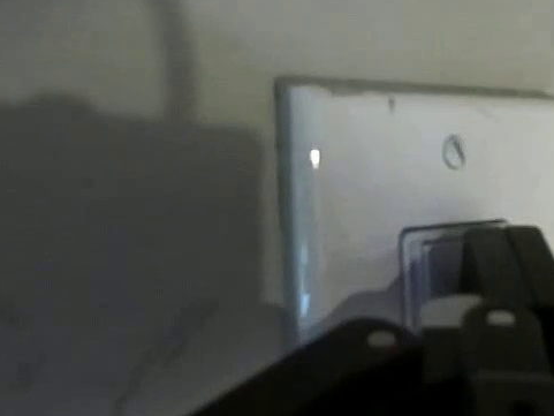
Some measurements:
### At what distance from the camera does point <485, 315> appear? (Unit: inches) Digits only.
5.0

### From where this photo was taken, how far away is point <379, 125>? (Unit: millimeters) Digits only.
164

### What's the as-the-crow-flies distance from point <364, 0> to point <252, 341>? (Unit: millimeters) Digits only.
70

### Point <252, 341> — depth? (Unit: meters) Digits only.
0.152

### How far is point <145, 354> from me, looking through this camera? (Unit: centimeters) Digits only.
14.0

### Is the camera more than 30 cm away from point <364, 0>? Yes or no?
No.

